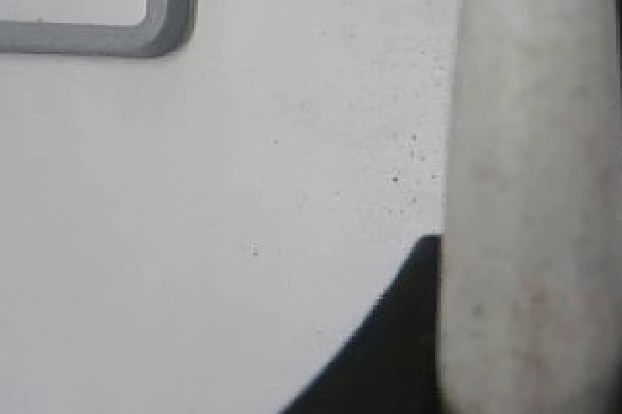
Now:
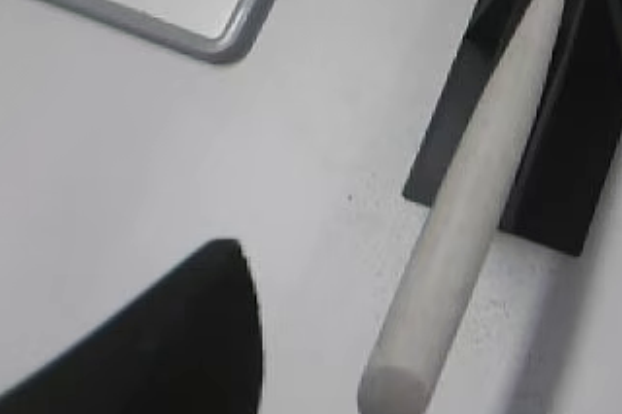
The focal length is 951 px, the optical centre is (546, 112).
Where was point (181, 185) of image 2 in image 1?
[170, 232]
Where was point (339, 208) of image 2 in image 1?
[380, 199]
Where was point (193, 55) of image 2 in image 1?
[117, 55]
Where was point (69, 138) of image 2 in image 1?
[13, 217]
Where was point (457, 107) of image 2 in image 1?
hidden
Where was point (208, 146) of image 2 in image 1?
[185, 170]
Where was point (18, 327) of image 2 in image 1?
out of view
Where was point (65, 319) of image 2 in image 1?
out of view
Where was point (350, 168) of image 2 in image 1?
[377, 139]
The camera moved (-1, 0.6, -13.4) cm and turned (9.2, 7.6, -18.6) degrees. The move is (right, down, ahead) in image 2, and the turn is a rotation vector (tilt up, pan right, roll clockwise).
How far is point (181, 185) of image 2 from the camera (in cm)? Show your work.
In image 1: (170, 232)
Lens distortion: small
Without the rotation = (170, 232) rotated by (-9.2, -7.6, 18.6) degrees = (-41, 241)
Disparity in x = -41 - 181 = -222 px
Pixels from centre = -41 - 546 = -587 px
Depth = (focal length * move right - pixels from centre * move ahead) / disparity = (951 * (-1) - (-587) * (-13.4)) / (-222) = (-951 - 7865.8) / (-222) = -8816.8 / (-222) = 39.7 cm
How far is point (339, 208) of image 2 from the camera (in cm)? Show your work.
In image 1: (380, 199)
Lens distortion: small
Without the rotation = (380, 199) rotated by (-9.2, -7.6, 18.6) degrees = (196, 277)
Disparity in x = 196 - 339 = -143 px
Pixels from centre = 196 - 546 = -350 px
Depth = (focal length * move right - pixels from centre * move ahead) / disparity = (951 * (-1) - (-350) * (-13.4)) / (-143) = (-951 - 4690) / (-143) = -5641 / (-143) = 39.4 cm
